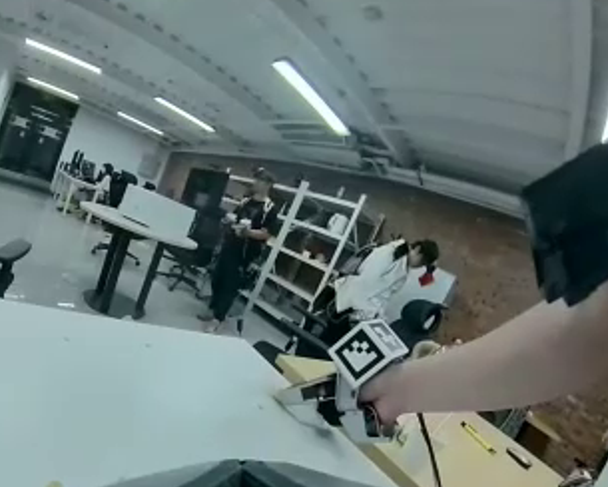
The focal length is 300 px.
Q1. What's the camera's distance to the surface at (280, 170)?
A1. 569.1 centimetres

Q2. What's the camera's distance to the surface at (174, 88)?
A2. 475.4 centimetres

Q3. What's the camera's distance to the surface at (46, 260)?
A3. 227.3 centimetres

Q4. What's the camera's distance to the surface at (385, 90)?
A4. 305.0 centimetres

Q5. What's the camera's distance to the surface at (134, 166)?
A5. 516.3 centimetres

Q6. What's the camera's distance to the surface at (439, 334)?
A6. 329.0 centimetres

